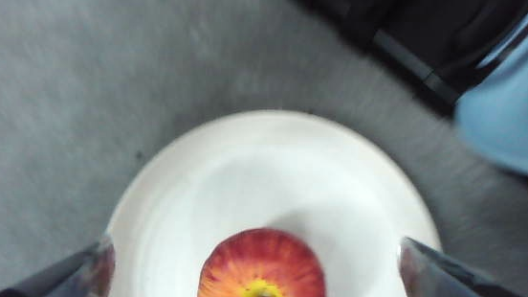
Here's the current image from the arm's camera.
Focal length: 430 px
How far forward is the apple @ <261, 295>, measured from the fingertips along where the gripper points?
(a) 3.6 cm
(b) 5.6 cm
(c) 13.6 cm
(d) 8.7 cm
(b)
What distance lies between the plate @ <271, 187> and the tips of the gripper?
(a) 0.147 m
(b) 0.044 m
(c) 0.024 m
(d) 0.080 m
(a)
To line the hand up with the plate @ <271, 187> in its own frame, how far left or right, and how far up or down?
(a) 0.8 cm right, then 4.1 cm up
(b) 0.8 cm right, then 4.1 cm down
(b)
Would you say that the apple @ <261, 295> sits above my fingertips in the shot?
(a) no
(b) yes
(a)
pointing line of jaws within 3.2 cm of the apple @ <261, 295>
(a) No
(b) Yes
(a)
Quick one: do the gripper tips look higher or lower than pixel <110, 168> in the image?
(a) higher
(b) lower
(b)
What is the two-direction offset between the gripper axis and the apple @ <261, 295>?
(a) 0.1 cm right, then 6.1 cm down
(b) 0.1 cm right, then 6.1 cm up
(a)
